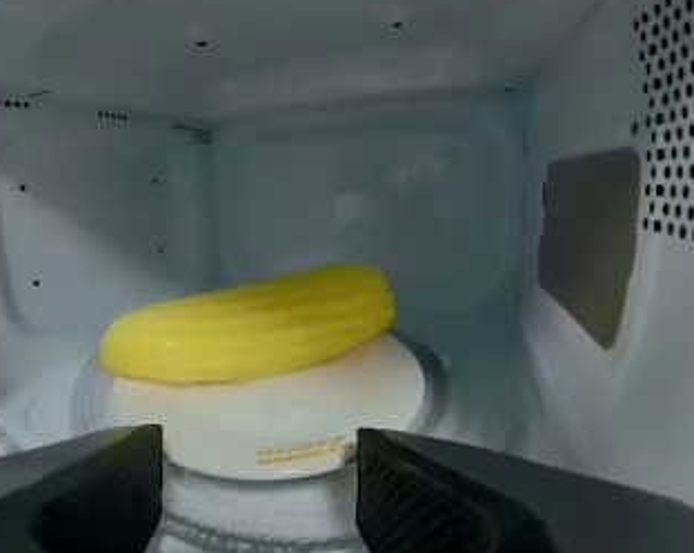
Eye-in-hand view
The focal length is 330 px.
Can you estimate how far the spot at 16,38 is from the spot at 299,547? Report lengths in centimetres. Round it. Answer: 22 centimeters
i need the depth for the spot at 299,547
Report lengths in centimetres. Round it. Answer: 10 centimeters
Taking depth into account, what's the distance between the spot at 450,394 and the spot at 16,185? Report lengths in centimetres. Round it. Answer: 27 centimeters
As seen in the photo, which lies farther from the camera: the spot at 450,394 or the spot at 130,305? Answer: the spot at 130,305
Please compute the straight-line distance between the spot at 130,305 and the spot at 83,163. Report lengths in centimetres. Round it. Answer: 12 centimeters
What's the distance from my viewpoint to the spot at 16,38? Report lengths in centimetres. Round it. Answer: 7 centimeters
